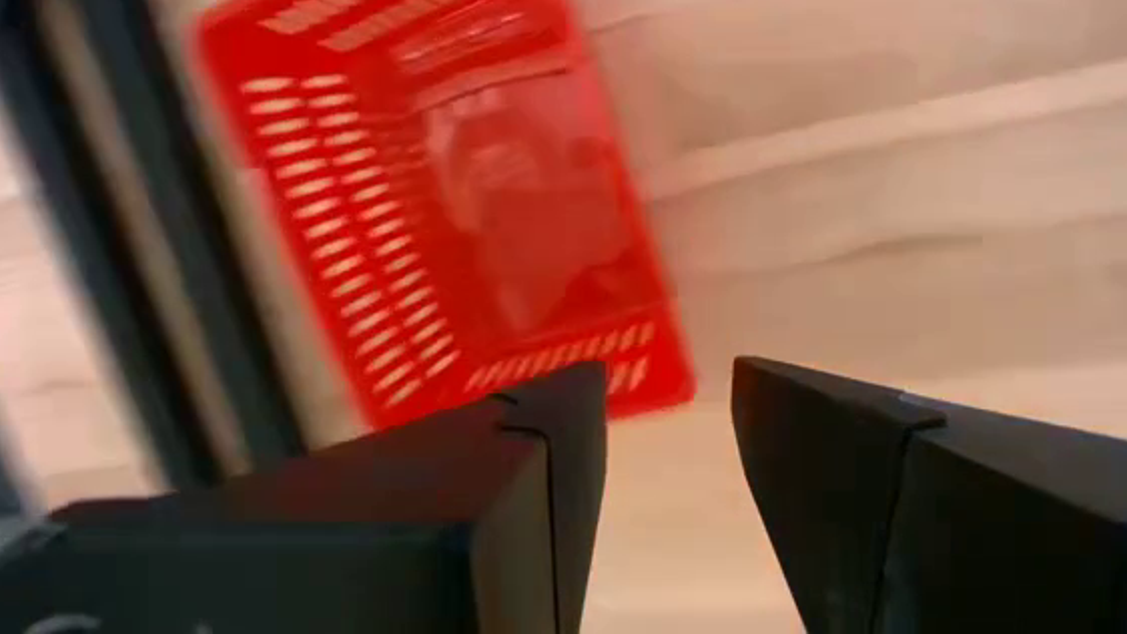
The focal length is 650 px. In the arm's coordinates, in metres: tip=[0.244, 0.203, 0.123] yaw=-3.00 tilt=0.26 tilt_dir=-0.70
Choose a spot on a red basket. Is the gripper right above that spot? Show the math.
Red basket: at (408, 83)
Going straight down, the gripper lands at: (695, 272)
Error right in the picture ≈ -0.109 m
Error up in the picture ≈ 0.072 m
Picture right, in the arm's axes = (cos(yaw), sin(yaw)) = (cos(-3.00), sin(-3.00)) = (-0.990, -0.141)
Picture up, in the arm's axes = (-sin(yaw), cos(yaw)) = (0.141, -0.990)
Move = error right × picture right + error up × picture up = -0.109 × (-0.990, -0.141) + 0.072 × (0.141, -0.990) = (0.118, -0.056) m
Goal = tip + move = (0.244, 0.203) + (0.118, -0.056) = (0.362, 0.147) m
Distance to move = √(0.118² + (-0.056)²) = 0.131 m
Lined up (within 0.02 m)? 0.131 ≥ 0.02, so no
